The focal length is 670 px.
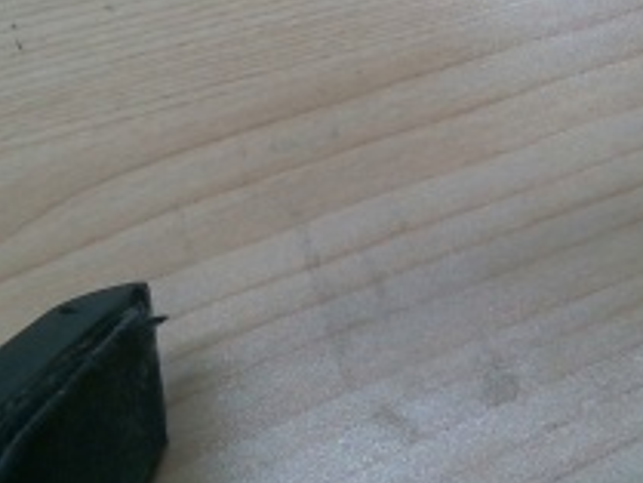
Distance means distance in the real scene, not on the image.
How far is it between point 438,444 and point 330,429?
0.015m

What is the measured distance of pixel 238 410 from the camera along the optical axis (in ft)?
0.321

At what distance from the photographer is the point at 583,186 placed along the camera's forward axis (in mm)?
109

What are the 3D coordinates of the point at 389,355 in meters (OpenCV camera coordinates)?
(0.010, 0.017, 0.099)

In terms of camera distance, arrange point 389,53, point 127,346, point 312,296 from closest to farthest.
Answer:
1. point 127,346
2. point 312,296
3. point 389,53

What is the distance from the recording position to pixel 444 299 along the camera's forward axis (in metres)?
0.102

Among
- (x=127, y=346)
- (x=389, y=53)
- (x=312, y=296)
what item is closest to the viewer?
(x=127, y=346)

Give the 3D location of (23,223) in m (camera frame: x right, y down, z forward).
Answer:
(-0.049, -0.003, 0.118)

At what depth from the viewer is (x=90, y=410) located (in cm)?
7.2

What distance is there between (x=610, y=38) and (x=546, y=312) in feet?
0.196

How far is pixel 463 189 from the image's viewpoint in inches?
4.39

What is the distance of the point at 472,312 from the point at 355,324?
18 mm

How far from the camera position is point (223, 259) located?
11.0 centimetres

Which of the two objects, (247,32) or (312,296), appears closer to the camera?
(312,296)

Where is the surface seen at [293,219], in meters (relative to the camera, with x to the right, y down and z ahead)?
(-0.004, -0.003, 0.112)

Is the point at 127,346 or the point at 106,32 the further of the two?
the point at 106,32

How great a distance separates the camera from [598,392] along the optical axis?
9.2 centimetres

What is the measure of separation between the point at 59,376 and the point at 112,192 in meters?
0.056

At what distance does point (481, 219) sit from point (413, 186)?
13 mm

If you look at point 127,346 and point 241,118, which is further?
point 241,118

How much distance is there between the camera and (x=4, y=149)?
0.415 feet

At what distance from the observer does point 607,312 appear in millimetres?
98
